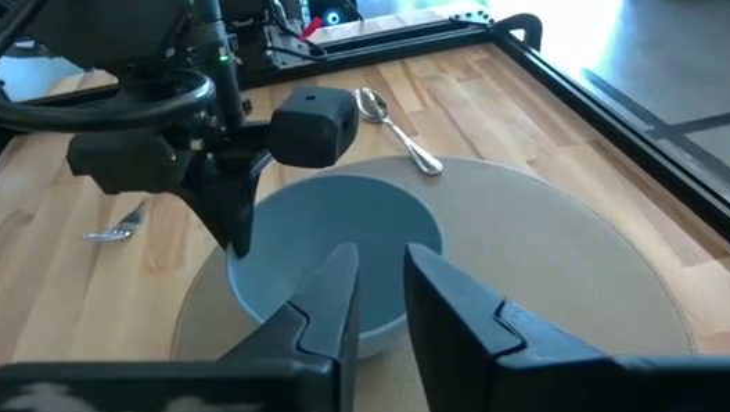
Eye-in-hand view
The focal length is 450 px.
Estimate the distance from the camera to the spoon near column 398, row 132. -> 523 mm.
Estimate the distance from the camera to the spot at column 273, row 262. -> 346 mm.
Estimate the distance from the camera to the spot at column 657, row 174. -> 430 mm.
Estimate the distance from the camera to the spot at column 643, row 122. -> 1896 mm.
